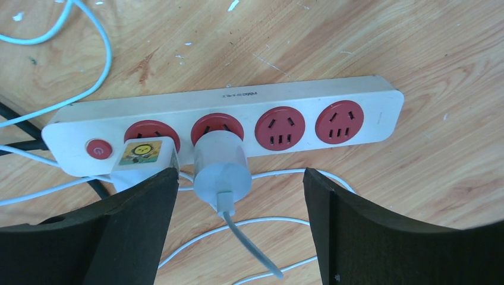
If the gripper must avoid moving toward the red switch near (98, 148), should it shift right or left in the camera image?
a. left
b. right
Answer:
b
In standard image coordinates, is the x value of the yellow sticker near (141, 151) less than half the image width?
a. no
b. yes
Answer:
b
